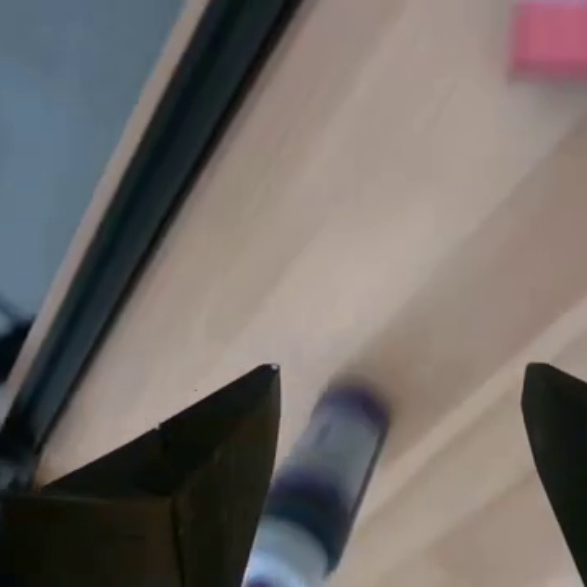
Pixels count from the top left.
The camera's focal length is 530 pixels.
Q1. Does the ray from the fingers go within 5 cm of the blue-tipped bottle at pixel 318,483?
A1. No.

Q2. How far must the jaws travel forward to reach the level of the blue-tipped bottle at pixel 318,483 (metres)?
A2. ~0.06 m.

